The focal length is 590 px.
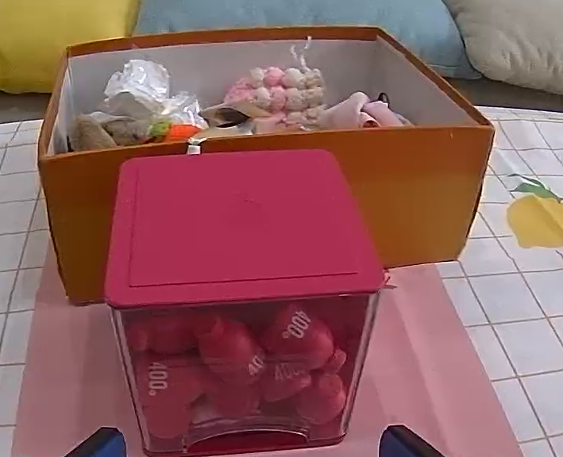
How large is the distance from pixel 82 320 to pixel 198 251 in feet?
0.530

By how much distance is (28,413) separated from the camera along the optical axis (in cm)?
31.3

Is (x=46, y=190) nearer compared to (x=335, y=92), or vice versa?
(x=46, y=190)

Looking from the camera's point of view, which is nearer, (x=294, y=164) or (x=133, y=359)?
(x=133, y=359)

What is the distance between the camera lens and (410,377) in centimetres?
35.1

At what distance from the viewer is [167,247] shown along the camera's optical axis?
10.12 inches

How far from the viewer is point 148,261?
0.249 m

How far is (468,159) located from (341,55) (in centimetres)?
20.9

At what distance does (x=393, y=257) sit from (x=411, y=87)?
16.2cm

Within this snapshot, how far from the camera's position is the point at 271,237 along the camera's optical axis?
10.49 inches

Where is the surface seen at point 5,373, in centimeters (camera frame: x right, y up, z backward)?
(-17.3, -8.8, -33.6)

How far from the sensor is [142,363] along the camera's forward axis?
10.14 inches

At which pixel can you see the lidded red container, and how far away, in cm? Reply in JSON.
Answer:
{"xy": [247, 300], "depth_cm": 23.6}

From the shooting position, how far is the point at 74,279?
37.2 cm

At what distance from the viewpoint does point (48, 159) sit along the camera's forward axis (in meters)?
0.319

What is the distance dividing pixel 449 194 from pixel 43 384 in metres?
0.295

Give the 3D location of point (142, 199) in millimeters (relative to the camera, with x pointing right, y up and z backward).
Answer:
(-67, 15, -285)

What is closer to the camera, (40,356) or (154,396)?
(154,396)

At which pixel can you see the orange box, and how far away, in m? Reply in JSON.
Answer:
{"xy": [418, 189], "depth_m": 0.391}
